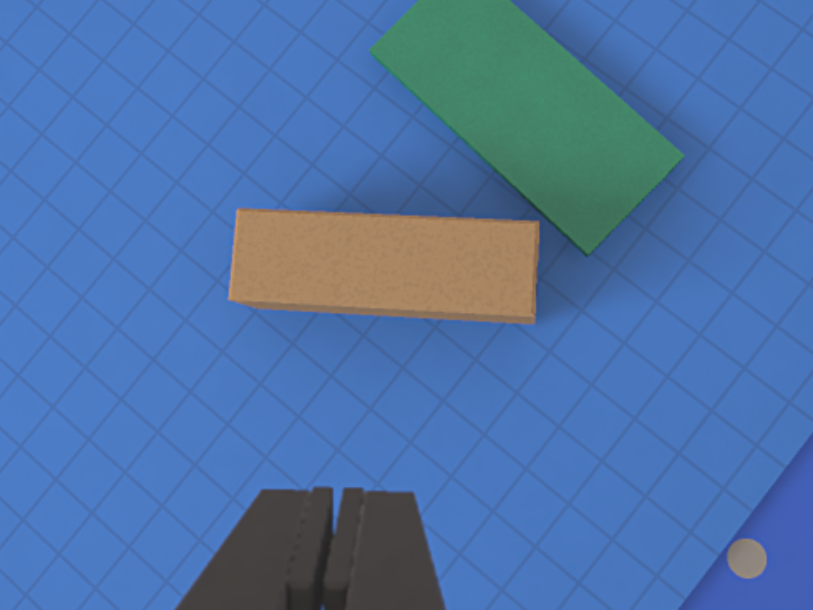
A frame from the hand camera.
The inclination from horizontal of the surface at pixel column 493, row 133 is 0 deg.
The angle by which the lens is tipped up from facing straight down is 9 deg.
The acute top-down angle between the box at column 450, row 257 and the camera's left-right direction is 4 deg.
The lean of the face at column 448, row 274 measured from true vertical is 90 deg.
